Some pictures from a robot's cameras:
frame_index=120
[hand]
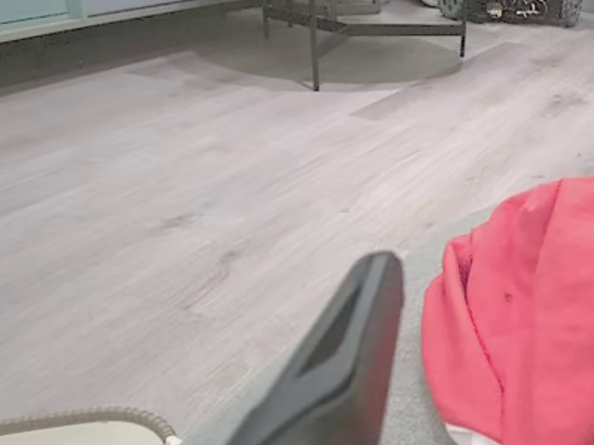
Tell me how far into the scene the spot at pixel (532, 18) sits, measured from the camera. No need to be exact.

The spot at pixel (532, 18) sits about 320 centimeters away.

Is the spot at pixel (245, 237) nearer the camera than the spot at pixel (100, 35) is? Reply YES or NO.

YES.

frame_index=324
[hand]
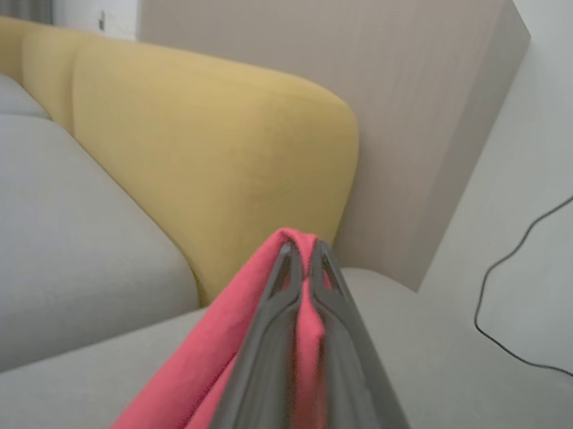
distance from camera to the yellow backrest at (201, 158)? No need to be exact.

Depth: 58 centimeters.

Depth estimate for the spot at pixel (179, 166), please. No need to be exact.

It's about 64 centimeters away.

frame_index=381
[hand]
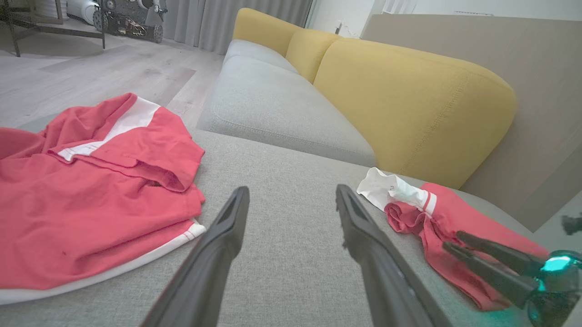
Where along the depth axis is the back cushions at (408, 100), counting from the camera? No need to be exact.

70 centimeters, roughly.

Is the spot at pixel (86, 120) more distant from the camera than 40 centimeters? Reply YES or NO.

NO.

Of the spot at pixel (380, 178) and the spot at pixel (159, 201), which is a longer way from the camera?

The spot at pixel (380, 178) sits farther back.

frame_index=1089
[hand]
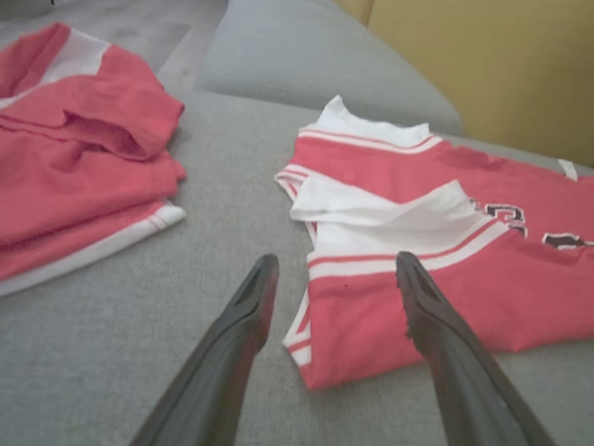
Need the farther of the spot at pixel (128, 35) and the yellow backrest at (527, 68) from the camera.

The spot at pixel (128, 35) is further.

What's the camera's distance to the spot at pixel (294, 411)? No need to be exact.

It's about 13 centimeters away.

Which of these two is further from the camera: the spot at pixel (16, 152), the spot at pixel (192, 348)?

Farther: the spot at pixel (16, 152)

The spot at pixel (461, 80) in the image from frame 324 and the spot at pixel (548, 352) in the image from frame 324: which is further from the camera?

Looks like the spot at pixel (548, 352) in the image from frame 324.

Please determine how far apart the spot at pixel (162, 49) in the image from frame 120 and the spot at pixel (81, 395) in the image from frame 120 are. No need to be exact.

The distance is about 178 centimeters.

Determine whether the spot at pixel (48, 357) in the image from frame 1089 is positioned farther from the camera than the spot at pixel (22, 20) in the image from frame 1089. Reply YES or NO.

NO.

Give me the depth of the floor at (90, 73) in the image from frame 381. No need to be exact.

The depth is 131 centimeters.

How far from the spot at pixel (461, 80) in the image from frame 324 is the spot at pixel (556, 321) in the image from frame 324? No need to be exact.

61 centimeters

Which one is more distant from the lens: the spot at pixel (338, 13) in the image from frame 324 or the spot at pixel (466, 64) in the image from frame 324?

The more distant is the spot at pixel (338, 13) in the image from frame 324.

